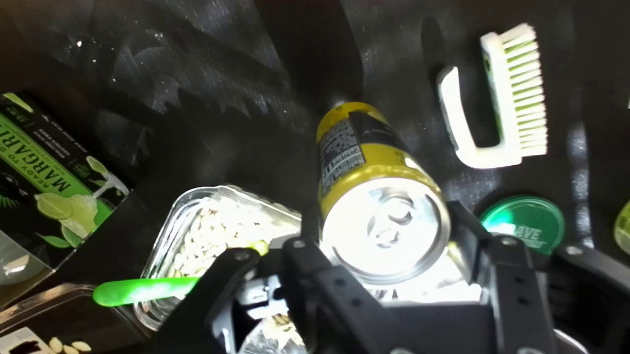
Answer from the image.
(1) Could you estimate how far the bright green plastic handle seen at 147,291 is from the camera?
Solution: 10.7 in
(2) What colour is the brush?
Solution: White and green
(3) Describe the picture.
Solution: A robot gripper is over a dark surface with a yellow and black can, a scrubbing brush, a clear container of pale seeds or nuts, a green lid and a margarita box.
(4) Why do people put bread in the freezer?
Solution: Freezing slows staling and mould, so the bread keeps for longer.
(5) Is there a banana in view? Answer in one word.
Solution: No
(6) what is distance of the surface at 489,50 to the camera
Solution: 9.6 in
